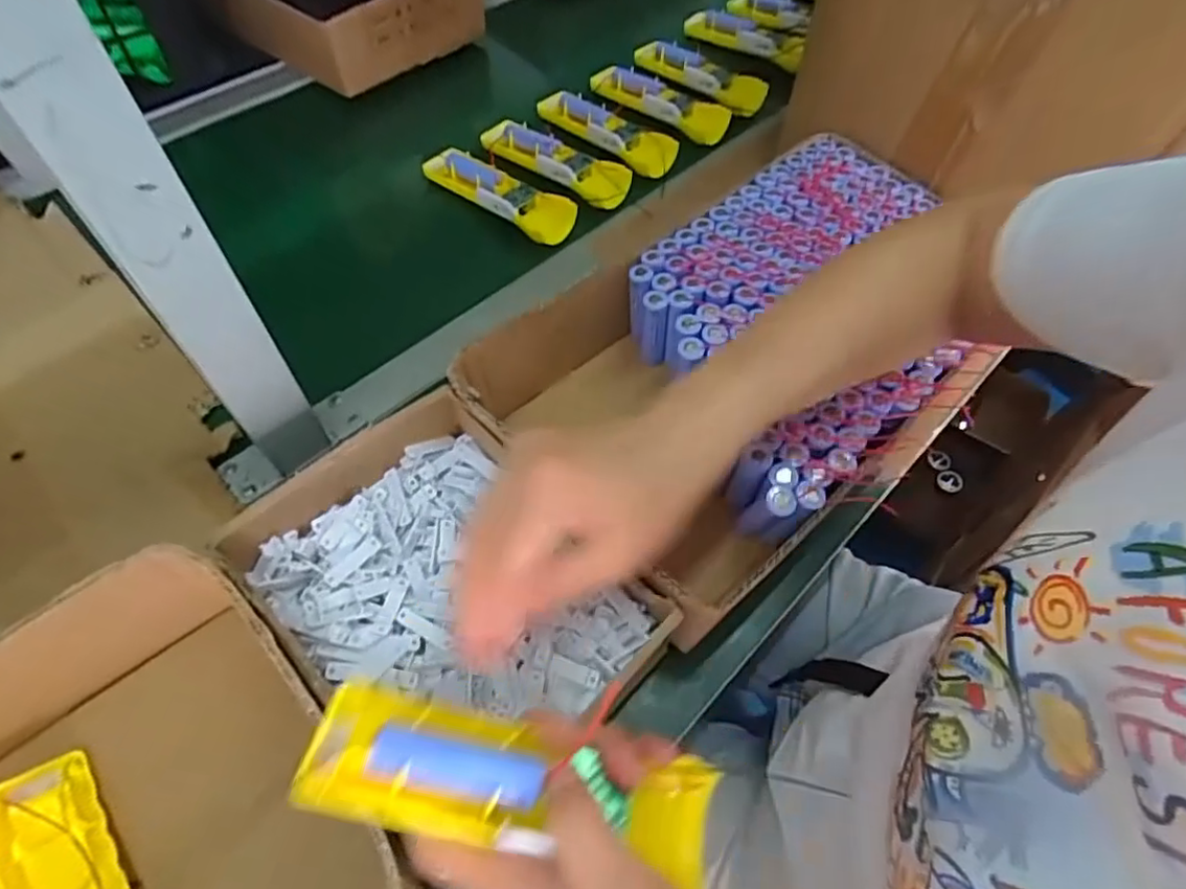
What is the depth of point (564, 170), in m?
0.62
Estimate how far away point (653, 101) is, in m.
0.68
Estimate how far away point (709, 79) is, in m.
0.70
